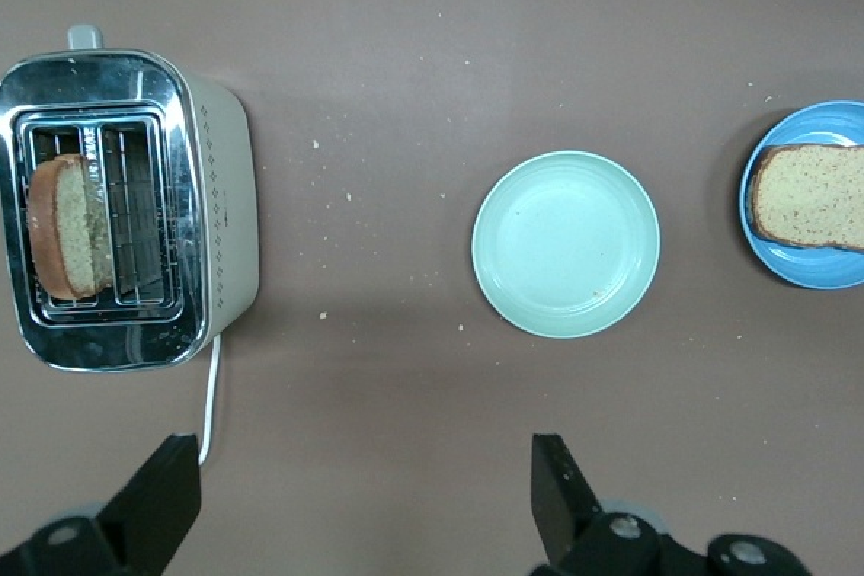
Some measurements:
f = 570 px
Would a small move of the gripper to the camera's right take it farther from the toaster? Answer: yes
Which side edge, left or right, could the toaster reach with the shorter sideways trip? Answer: left
